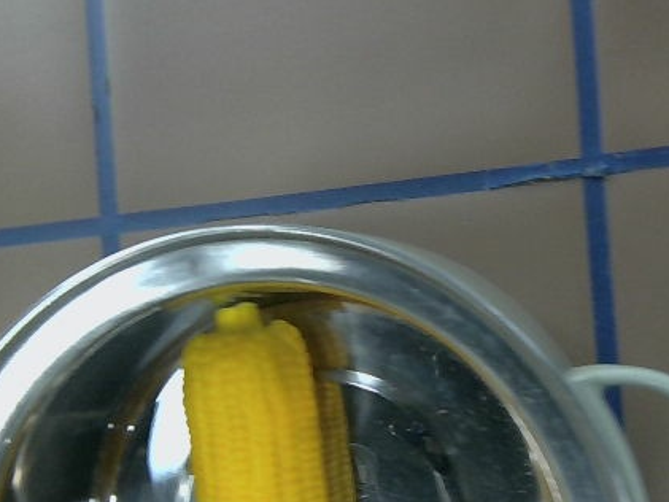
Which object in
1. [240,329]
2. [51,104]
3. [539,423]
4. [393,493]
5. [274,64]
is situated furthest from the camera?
[51,104]

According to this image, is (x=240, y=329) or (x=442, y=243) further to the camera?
(x=442, y=243)

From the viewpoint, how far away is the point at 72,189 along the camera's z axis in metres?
0.40

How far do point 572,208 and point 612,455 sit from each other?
161 mm

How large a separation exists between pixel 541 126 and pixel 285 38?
133mm

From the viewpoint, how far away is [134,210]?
38.8 centimetres

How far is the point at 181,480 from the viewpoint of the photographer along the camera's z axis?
1.072 ft

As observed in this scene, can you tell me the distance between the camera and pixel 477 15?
354 millimetres

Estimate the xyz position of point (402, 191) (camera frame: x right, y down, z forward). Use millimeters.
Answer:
(33, -29, 357)

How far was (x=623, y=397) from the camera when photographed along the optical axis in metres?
0.33

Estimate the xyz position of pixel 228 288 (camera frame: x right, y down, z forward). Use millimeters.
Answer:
(-35, 13, 249)

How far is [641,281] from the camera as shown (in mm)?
329

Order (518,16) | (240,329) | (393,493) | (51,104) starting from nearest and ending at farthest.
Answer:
(240,329) → (393,493) → (518,16) → (51,104)

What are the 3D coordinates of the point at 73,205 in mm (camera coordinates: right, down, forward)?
(-134, -23, 396)

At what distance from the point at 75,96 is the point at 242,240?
0.20 m

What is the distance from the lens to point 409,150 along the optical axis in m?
0.36

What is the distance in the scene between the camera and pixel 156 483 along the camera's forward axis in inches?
12.89

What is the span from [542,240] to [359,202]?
90 mm

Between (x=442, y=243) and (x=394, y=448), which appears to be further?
(x=442, y=243)

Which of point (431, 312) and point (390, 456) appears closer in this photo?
point (431, 312)

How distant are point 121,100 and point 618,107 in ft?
0.81

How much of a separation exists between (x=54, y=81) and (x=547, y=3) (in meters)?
0.25

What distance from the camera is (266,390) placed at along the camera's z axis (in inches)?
10.53
